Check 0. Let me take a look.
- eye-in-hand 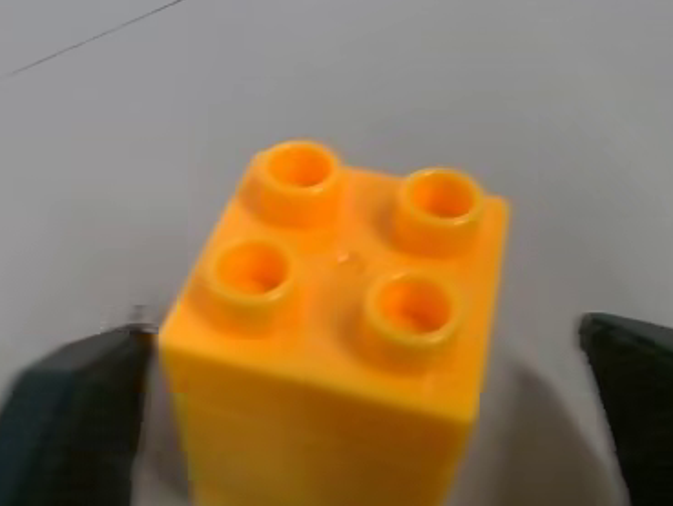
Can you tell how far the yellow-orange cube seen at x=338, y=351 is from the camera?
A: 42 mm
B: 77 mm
B
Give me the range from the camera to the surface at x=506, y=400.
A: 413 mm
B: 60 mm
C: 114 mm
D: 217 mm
C
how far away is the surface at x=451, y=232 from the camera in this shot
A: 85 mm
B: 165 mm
A
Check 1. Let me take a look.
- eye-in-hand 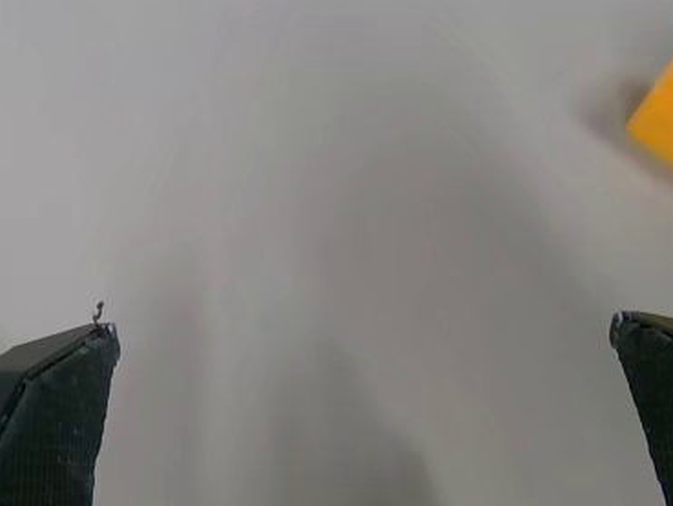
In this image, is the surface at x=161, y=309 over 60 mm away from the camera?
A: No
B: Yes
B
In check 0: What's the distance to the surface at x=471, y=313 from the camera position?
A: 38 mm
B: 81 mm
B
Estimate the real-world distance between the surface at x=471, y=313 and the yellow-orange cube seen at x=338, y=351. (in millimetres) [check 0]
16 mm.
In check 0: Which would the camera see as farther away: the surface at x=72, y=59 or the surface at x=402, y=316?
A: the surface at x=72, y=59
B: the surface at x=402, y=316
A
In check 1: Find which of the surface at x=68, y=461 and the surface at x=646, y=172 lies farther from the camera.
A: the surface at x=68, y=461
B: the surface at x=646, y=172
B
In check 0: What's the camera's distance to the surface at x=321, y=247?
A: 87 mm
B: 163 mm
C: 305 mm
A
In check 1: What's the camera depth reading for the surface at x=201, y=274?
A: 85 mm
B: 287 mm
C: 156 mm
C
